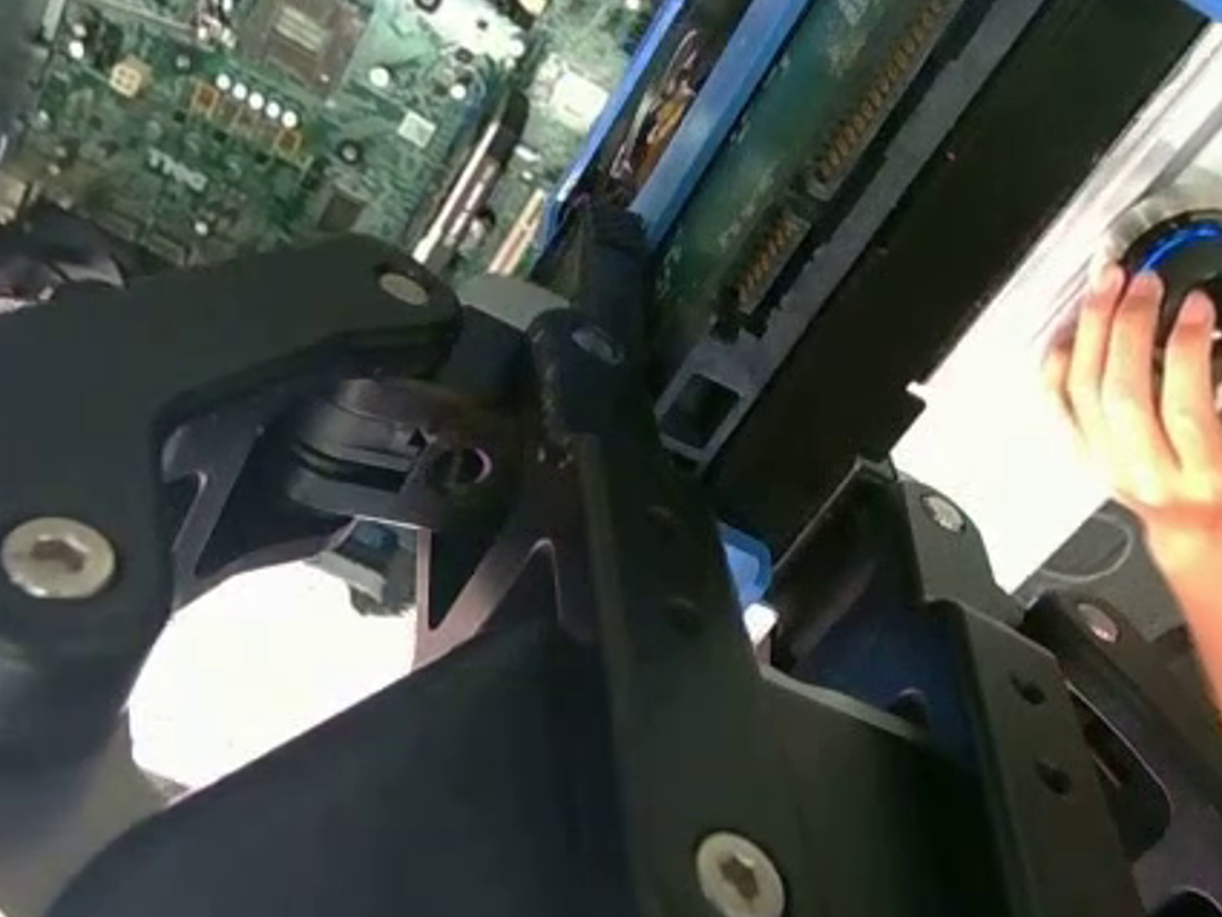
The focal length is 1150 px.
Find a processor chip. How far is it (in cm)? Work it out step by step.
Pixel: (306, 30)
Opposite edges: (254, 4), (353, 56)
Span in pixels = sqrt((353 - 254)^2 + (56 - 4)^2) = 112 px
Real span: about 4.2 cm
Depth = focal length * real span / span in pixels = 1150 * 4.2 / 112 = 43.1 cm
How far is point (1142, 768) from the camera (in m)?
0.105
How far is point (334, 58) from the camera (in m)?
0.456
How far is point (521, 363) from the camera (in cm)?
11.6
